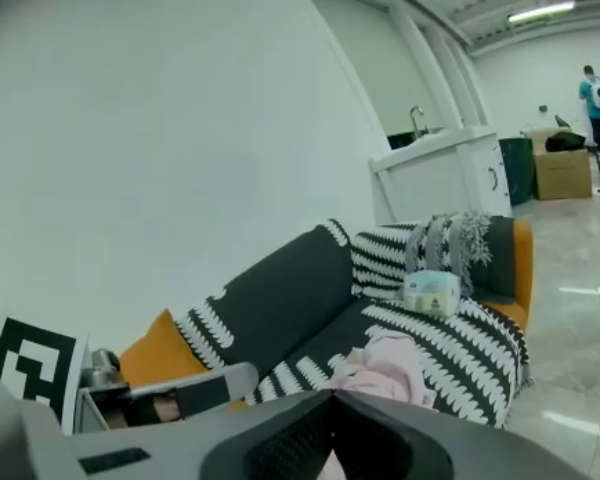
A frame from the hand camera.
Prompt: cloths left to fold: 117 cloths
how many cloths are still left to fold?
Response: there are 117 cloths left to fold.

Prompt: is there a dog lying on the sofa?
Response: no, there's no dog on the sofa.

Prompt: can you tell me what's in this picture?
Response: a gripper is over a sofa with a black and white patterned throw, a pink cloth and a small pack on it, with a sink counter, boxes and a person further back.

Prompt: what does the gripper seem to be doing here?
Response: it seems to be reaching for or picking up a pink cloth.

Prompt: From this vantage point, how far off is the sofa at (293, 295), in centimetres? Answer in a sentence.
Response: I'd say 63.5cm.

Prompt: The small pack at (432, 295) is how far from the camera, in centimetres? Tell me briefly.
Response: Maybe 38.8cm.

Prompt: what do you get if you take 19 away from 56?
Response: it's 37

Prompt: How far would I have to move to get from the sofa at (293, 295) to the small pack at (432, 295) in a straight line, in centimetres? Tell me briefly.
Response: 39.9cm

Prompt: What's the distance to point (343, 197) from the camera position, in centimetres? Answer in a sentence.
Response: I'd estimate 86.2cm.

